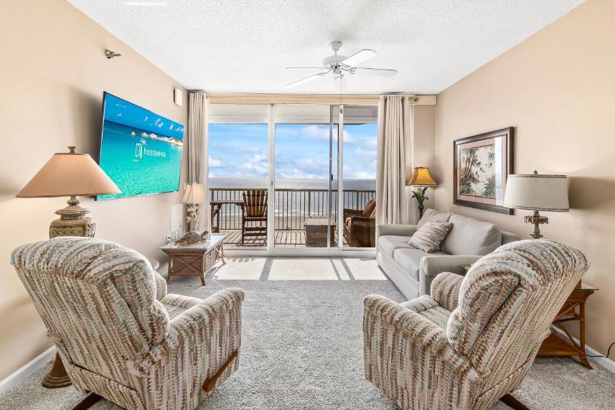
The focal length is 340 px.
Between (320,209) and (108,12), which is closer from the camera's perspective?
(108,12)

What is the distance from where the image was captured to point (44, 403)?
1759mm

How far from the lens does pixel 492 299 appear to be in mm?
1235

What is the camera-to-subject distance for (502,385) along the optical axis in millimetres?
1495

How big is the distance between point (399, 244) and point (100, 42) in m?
3.53

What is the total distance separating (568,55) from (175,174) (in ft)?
13.3

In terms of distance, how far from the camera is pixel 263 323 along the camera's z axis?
2.81 metres

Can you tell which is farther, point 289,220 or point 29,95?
point 289,220

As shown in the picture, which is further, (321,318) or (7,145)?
(321,318)

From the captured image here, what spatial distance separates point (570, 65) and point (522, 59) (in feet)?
2.04

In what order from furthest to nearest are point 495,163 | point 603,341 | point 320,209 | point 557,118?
point 320,209
point 495,163
point 557,118
point 603,341

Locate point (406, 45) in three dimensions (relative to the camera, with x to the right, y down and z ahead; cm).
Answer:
(93, -150, 330)

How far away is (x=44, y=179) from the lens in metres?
1.89

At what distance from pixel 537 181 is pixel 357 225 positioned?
3196 mm

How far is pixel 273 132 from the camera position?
5.32 metres

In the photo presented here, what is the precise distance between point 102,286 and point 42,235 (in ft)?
4.84

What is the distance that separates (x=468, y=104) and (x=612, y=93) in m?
2.03

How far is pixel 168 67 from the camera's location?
401 centimetres

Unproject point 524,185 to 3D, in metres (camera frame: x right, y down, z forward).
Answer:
(1.55, -0.13, 2.47)

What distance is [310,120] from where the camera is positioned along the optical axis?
18.1 ft

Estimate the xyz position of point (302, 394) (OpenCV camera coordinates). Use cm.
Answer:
(-3, 106, 187)

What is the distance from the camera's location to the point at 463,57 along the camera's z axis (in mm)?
3605

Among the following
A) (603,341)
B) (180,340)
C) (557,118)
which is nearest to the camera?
(180,340)
